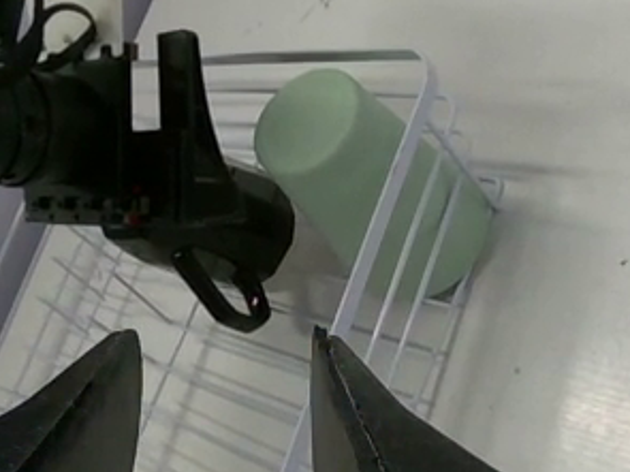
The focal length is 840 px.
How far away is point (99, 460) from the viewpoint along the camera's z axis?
11.0 centimetres

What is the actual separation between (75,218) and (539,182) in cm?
25.6

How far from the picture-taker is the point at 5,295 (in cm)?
79.4

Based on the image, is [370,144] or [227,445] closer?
[370,144]

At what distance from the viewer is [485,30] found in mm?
546

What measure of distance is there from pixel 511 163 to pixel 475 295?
0.268ft

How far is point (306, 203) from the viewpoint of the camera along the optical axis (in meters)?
0.42

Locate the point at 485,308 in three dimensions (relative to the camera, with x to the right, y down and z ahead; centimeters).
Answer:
(9.3, 4.0, 46.8)

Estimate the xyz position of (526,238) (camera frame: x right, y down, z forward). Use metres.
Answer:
(0.115, 0.001, 0.470)

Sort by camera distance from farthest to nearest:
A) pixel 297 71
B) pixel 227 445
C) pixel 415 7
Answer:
pixel 297 71, pixel 415 7, pixel 227 445

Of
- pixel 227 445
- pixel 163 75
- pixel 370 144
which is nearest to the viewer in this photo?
pixel 370 144

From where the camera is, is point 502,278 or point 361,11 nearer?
point 502,278

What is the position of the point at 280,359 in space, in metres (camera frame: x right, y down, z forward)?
(-0.023, 0.080, 0.544)

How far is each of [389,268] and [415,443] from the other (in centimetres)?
35.3

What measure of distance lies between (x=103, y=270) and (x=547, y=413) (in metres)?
0.41

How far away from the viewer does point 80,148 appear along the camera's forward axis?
1.317 feet

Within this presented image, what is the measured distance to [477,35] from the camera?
0.55 m

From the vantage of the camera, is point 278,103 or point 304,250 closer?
point 278,103

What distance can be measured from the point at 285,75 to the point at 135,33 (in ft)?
0.90

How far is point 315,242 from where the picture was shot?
1.856 feet

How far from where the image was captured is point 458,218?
0.45 meters

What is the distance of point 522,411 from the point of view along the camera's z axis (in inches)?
17.02

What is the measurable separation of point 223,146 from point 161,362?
17.8 centimetres
